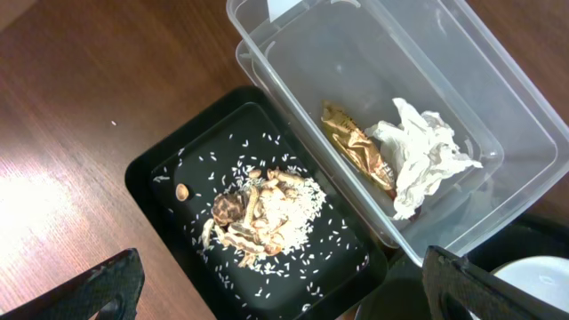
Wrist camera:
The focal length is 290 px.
The foil wrapper has a width of three centimetres.
The estimated length of the foil wrapper is twelve centimetres.
Between the white tissue and the shallow black tray, the lens is nearest to the white tissue.
